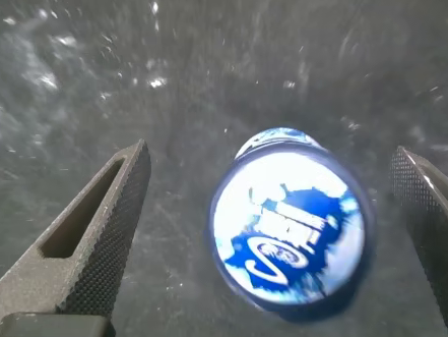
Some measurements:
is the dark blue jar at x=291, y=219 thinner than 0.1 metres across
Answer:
yes
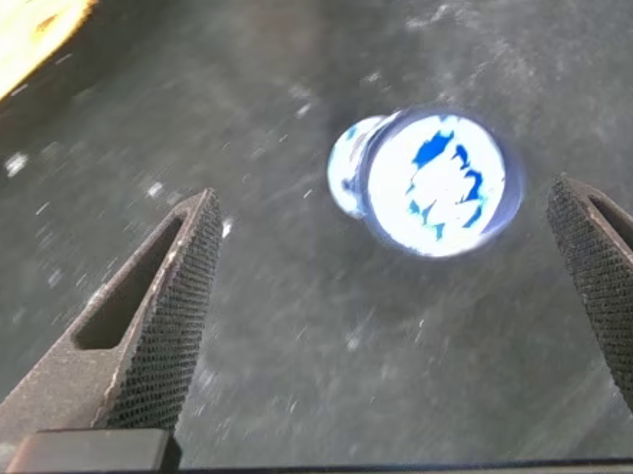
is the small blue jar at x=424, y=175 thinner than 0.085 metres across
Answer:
yes
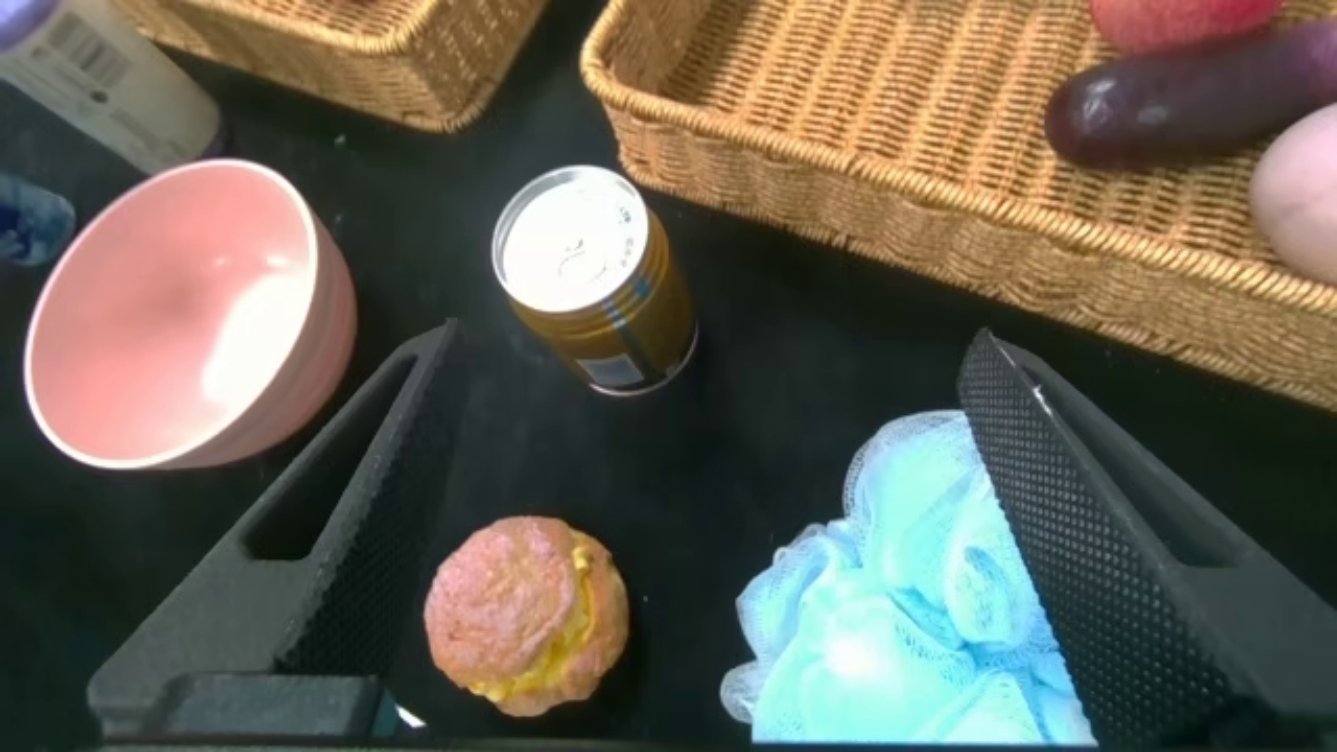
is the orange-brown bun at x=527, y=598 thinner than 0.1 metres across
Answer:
yes
